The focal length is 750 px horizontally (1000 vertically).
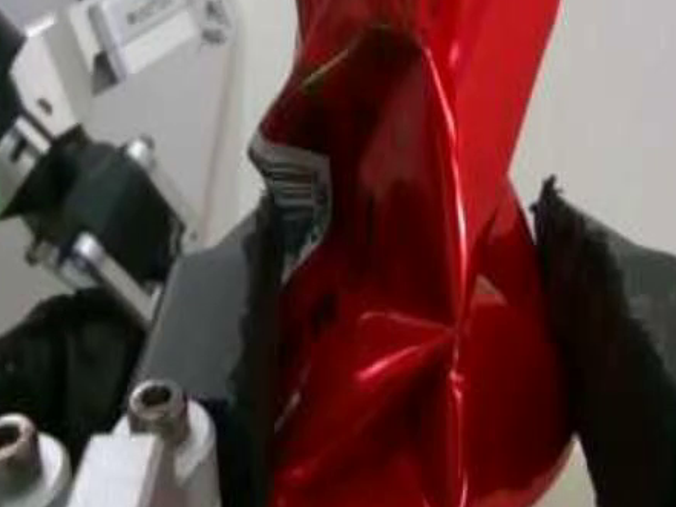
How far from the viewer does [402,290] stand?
10.4cm

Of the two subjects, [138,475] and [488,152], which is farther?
[488,152]

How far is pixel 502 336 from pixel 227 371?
4.3 centimetres

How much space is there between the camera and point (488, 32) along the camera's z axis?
0.308 ft

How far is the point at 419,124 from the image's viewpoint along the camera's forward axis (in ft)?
0.314

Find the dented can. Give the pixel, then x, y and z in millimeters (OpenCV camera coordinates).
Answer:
[423, 166], at (11, -9, 97)

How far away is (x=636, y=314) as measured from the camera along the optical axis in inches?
3.64

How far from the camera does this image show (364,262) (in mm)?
108

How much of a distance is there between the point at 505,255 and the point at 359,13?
1.39 inches

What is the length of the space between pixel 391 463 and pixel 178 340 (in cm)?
3.7

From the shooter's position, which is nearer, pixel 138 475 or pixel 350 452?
pixel 138 475

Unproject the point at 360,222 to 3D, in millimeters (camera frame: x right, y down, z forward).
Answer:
(3, -3, 107)

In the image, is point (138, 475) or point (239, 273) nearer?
point (138, 475)

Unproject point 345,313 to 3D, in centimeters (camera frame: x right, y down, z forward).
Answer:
(0.1, 0.7, 10.8)

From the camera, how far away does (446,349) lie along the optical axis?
0.102 meters

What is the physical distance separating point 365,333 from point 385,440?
0.013 meters

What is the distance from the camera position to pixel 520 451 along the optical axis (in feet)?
0.357

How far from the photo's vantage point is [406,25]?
0.093 m
